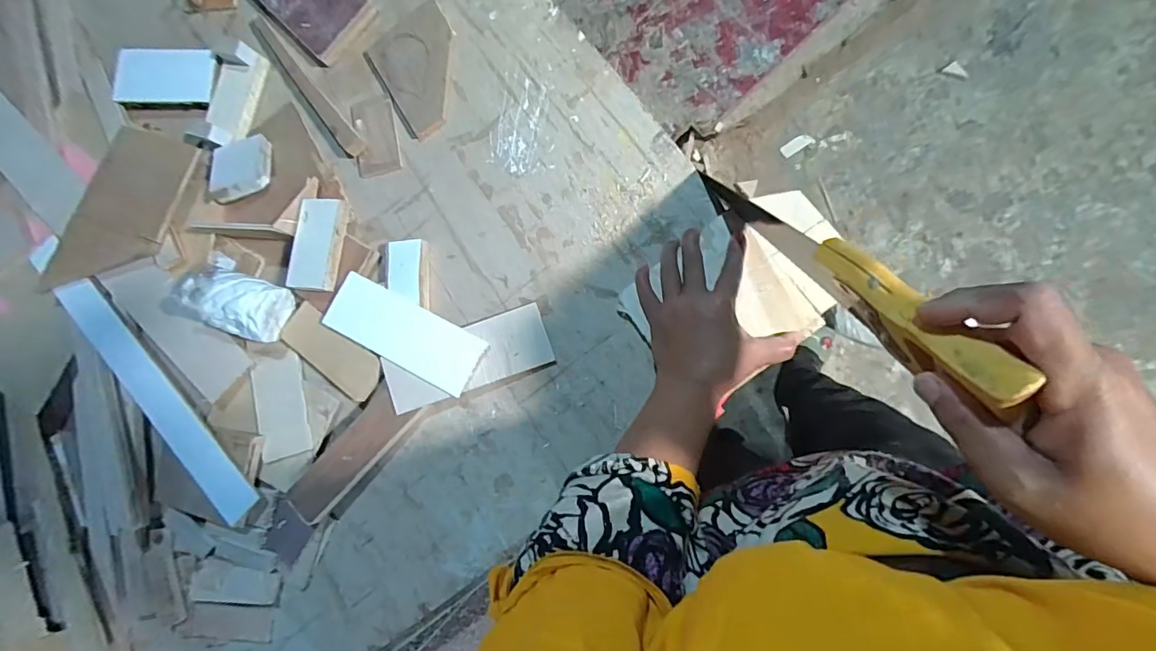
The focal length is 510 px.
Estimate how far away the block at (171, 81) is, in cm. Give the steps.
Edges: (113, 76), (216, 75)
Physical size ≈ 12.8 cm
Apparent size = sqrt((216 - 113)^2 + (76 - 75)^2) = 103 px
Depth = focal length * physical size / apparent size = 510 * 12.8 / 103 = 63.4 cm
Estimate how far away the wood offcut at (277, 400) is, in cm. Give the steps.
Edges: (273, 358), (288, 457)
Physical size ≈ 11.4 cm
Apparent size = sqrt((288 - 273)^2 + (457 - 358)^2) = 100 px
Depth = focal length * physical size / apparent size = 510 * 11.4 / 100 = 58.1 cm
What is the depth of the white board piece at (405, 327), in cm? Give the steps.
Edges: (335, 294), (473, 371)
Physical size ≈ 16.7 cm
Apparent size = sqrt((473 - 335)^2 + (371 - 294)^2) = 158 px
Depth = focal length * physical size / apparent size = 510 * 16.7 / 158 = 53.9 cm
